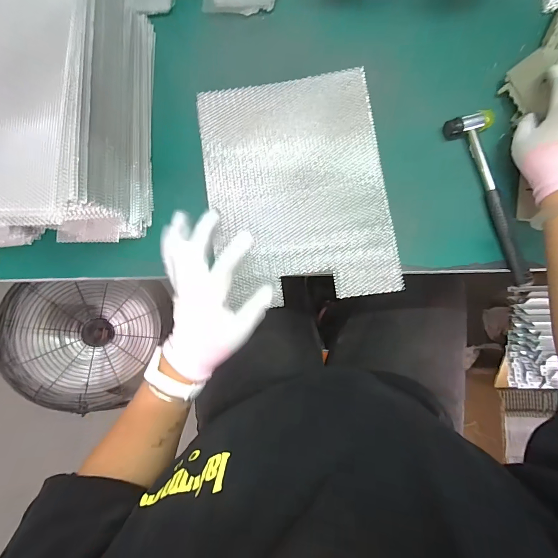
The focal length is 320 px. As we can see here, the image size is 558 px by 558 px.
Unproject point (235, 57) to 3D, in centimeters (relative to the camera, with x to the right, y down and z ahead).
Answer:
(-6.9, -35.2, 51.3)

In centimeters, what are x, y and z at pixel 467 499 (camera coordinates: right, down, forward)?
(12.8, 15.0, 21.9)

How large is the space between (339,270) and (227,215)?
0.174 m

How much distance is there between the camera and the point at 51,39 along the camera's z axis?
38.5 cm

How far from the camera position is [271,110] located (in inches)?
18.83

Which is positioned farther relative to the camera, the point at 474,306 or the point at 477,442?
the point at 474,306

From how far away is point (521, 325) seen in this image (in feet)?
1.899

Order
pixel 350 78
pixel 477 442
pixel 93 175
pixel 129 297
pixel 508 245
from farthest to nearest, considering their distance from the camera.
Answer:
pixel 129 297 → pixel 477 442 → pixel 350 78 → pixel 508 245 → pixel 93 175

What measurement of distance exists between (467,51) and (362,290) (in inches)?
15.50

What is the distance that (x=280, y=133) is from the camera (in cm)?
47.2

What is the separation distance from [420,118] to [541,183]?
0.194m

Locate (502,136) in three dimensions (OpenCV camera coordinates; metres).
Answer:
(0.310, -0.197, 0.447)

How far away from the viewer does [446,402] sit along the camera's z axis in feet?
1.777

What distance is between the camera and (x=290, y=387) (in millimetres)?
352

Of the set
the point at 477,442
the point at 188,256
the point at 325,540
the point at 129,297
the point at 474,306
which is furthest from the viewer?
the point at 474,306

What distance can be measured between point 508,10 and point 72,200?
2.122 ft

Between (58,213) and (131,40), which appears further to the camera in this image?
(131,40)

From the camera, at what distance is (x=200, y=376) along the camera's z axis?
1.150ft

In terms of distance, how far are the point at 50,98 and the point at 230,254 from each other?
0.300 meters

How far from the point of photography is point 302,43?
518 mm

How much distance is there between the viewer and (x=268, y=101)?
0.480 meters

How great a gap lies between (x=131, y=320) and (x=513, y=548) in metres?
0.949

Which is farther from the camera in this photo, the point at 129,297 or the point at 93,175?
the point at 129,297
